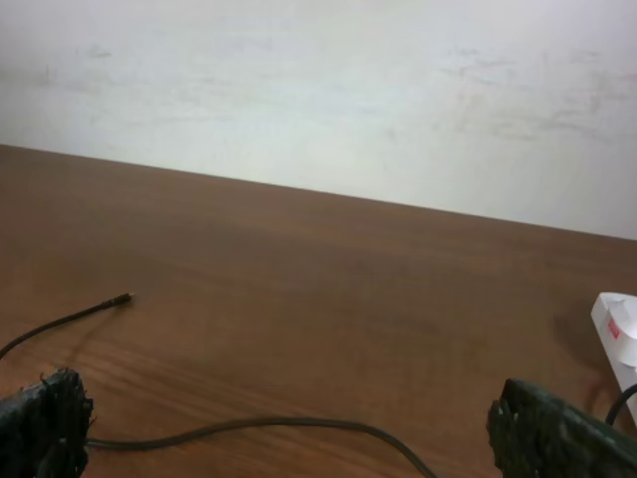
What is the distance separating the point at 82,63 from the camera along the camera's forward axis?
0.656m

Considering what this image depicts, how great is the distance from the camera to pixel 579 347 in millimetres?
381

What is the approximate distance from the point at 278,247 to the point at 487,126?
0.305m

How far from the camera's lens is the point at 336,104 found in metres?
0.586

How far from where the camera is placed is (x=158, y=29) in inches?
23.67

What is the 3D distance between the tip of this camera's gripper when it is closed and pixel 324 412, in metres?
0.224

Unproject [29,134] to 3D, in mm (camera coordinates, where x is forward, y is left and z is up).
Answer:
(747, 523, 189)

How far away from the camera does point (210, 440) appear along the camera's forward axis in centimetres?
27.5

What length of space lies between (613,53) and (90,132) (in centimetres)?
74.7

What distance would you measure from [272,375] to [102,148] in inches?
22.74

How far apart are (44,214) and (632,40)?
72.0 centimetres

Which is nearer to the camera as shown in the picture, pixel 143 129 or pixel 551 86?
pixel 551 86

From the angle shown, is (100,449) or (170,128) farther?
(170,128)

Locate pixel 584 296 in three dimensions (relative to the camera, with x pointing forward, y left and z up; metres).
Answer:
(0.450, -0.269, -0.059)

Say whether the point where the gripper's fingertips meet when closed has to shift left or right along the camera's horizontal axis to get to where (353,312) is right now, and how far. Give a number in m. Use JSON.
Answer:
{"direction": "right", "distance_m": 0.038}

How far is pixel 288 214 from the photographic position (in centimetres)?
57.6

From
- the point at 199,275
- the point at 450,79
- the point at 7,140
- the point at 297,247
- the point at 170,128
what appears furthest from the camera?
the point at 7,140

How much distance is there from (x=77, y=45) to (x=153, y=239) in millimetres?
380

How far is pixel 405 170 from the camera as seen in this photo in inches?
23.78

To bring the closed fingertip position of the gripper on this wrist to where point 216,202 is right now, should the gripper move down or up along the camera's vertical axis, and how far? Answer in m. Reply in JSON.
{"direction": "up", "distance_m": 0.086}

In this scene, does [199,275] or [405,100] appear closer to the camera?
[199,275]

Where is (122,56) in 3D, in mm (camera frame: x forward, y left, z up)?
(633, 297, 277)

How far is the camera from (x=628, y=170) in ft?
1.757

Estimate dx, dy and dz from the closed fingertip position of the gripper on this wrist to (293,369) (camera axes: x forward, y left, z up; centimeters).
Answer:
(24.0, 1.4, -6.7)

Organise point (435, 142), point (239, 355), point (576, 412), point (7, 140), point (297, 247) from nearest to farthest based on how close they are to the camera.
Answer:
point (576, 412) → point (239, 355) → point (297, 247) → point (435, 142) → point (7, 140)

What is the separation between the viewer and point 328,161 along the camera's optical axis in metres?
0.626

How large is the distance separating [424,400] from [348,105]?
15.80 inches
